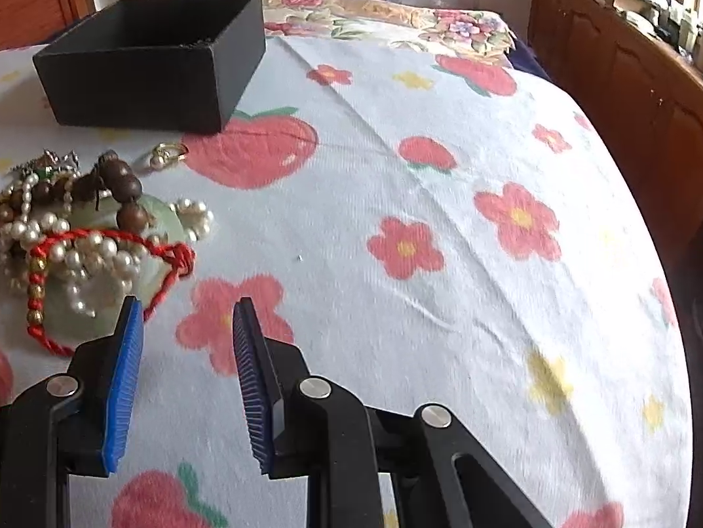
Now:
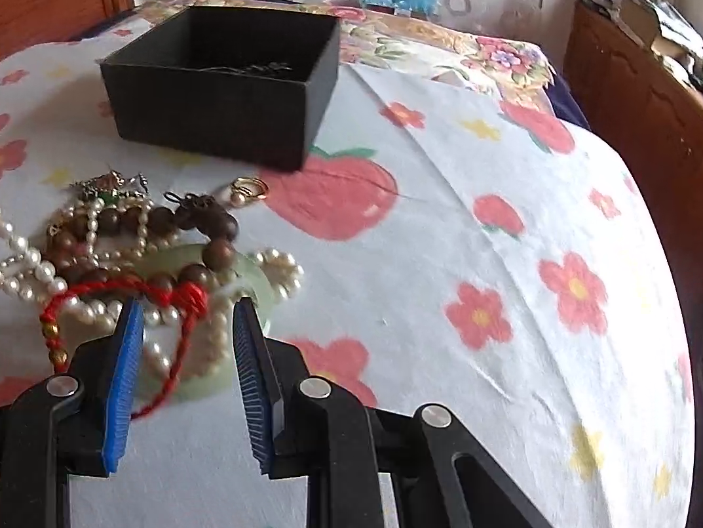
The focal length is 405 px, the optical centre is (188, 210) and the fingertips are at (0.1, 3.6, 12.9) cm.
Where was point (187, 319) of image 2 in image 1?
[108, 272]
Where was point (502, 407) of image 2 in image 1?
[439, 336]
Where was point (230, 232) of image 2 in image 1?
[134, 190]
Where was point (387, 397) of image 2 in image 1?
[305, 331]
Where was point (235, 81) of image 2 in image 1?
[151, 55]
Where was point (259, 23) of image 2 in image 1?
[186, 5]
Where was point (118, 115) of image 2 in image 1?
[54, 102]
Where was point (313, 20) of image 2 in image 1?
out of view
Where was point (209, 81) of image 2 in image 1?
[128, 59]
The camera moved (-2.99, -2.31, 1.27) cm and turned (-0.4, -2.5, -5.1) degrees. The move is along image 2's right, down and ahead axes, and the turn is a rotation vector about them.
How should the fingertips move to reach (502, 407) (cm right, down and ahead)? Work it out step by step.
Same point in image 1: (439, 336)
Lens distortion: too large to triangulate
Estimated depth ≈ 11.0 cm
Right of the camera ≈ 12.6 cm
Down from the camera ≈ 7.9 cm
Offset = (right, down, depth) - fingertips = (12.6, 7.9, 11.0) - (0.1, 3.6, 12.9) = (12.5, 4.3, -1.9) cm
Between the fingers? no
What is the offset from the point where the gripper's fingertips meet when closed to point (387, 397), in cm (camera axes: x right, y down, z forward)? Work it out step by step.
Same point in image 1: (305, 331)
Lens distortion: too large to triangulate
Estimated depth ≈ 12.8 cm
Right of the camera ≈ 7.6 cm
Down from the camera ≈ 7.1 cm
Offset = (right, down, depth) - fingertips = (7.6, 7.1, 12.8) - (0.1, 3.6, 12.9) = (7.5, 3.5, -0.1) cm
Between the fingers? no
